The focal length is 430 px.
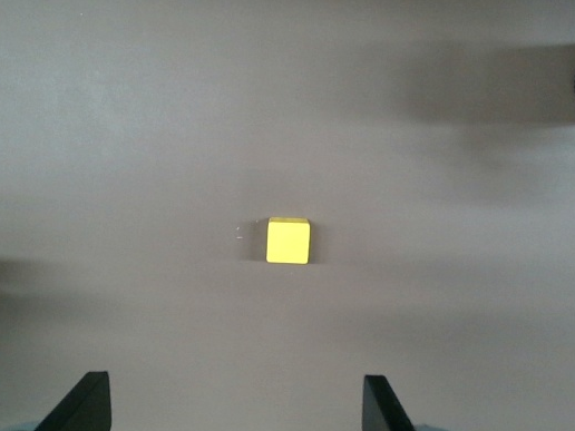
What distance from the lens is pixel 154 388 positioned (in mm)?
590

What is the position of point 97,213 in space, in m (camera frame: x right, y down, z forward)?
(-0.252, -0.003, 0.560)

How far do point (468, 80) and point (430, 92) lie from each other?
4.8 cm

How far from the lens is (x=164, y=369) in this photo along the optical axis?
1.925 ft

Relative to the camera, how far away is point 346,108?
550 mm

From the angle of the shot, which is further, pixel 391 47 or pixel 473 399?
pixel 473 399

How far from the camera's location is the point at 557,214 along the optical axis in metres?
0.57

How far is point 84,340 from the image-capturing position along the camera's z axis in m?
0.58

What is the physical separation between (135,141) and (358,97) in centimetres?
28.9

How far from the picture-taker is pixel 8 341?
57.9 centimetres

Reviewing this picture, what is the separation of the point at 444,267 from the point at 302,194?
0.21 metres

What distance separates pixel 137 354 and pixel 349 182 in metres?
0.37

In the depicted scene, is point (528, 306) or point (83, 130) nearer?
point (83, 130)

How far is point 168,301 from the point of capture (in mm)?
575

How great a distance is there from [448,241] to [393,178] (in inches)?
4.33

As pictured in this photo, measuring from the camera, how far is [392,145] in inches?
21.88

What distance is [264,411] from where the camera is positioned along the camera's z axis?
1.955 feet

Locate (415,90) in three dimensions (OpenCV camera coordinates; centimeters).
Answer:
(15.9, -15.5, 54.8)

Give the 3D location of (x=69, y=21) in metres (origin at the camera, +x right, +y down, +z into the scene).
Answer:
(-0.273, -0.243, 0.532)

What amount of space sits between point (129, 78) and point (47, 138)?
0.14 m
